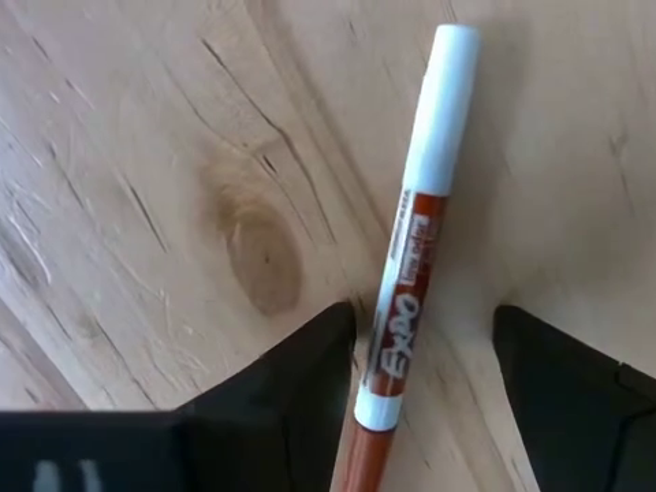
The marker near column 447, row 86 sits 2.2 inches from the gripper's fingertips.
